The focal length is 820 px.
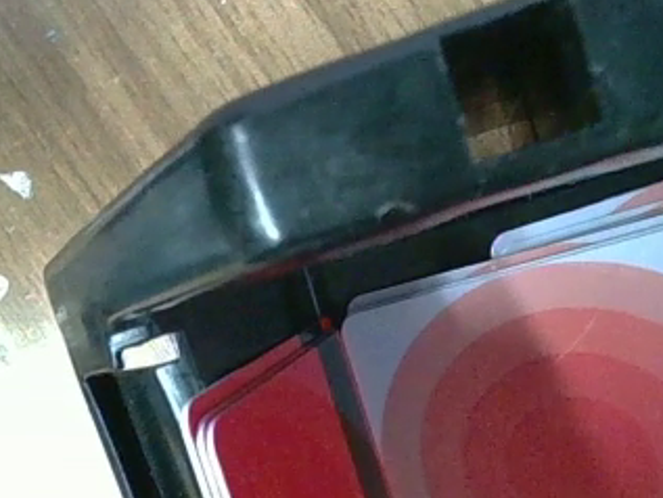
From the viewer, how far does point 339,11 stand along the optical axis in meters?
0.123

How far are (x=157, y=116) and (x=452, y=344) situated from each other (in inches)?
2.28

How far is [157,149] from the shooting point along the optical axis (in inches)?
5.08

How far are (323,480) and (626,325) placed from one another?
0.136ft

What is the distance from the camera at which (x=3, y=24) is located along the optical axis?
0.132 metres

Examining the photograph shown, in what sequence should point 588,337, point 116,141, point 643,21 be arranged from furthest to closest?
point 116,141, point 588,337, point 643,21

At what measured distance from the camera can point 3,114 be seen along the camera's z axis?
0.133m

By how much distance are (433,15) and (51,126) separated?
62mm

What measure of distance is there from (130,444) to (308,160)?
0.202ft

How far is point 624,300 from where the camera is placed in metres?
0.102

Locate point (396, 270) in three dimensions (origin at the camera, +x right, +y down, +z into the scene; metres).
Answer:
(0.009, 0.003, 0.114)

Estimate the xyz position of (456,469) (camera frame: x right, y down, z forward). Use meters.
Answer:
(0.017, 0.030, 0.111)

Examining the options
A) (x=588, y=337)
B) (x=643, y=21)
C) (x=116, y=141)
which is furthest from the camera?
(x=116, y=141)

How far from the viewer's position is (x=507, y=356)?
0.352ft

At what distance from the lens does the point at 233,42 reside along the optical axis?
0.126 metres

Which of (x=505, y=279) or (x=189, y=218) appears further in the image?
(x=505, y=279)

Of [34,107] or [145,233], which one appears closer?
[145,233]

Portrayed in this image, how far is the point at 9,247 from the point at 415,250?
0.068m

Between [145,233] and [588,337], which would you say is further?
[588,337]

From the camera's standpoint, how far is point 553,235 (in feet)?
0.351

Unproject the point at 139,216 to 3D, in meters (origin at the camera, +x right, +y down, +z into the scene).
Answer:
(-0.014, -0.002, 0.060)

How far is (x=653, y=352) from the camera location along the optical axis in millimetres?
102
